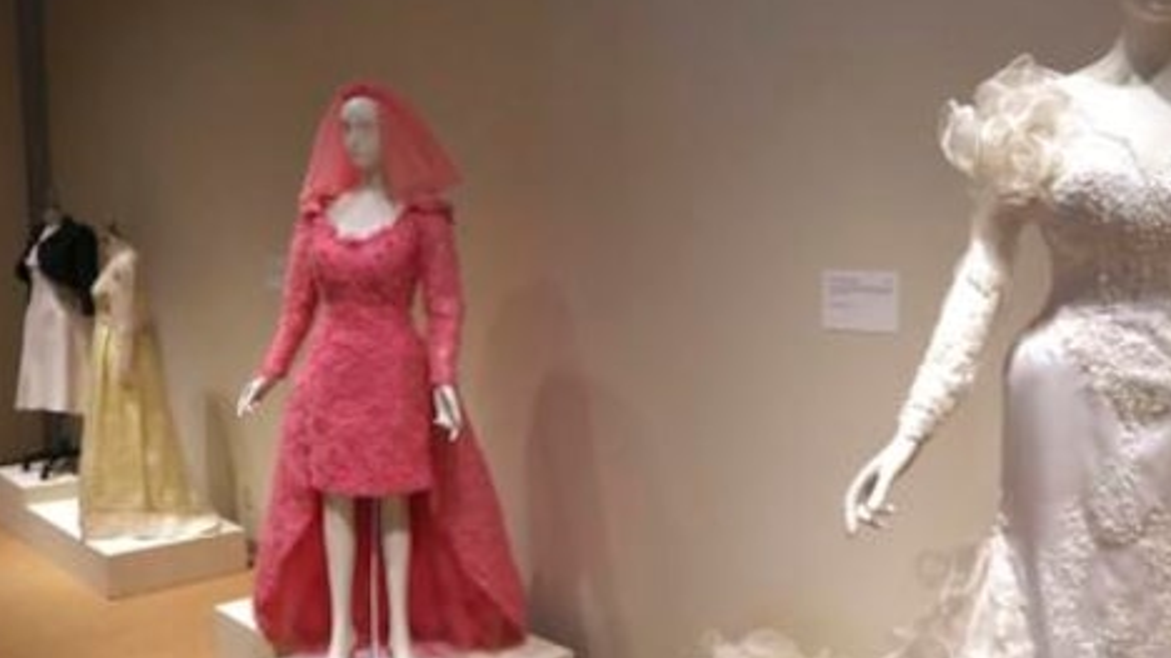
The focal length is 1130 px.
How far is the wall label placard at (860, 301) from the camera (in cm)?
246.9
